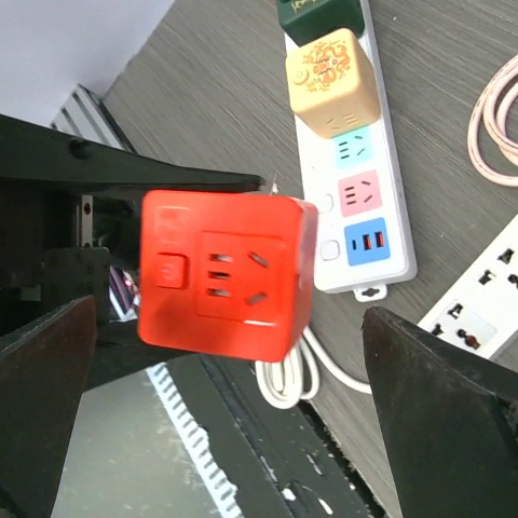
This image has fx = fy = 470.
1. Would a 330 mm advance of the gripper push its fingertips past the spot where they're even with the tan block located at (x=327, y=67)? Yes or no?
yes
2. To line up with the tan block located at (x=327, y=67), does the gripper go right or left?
right
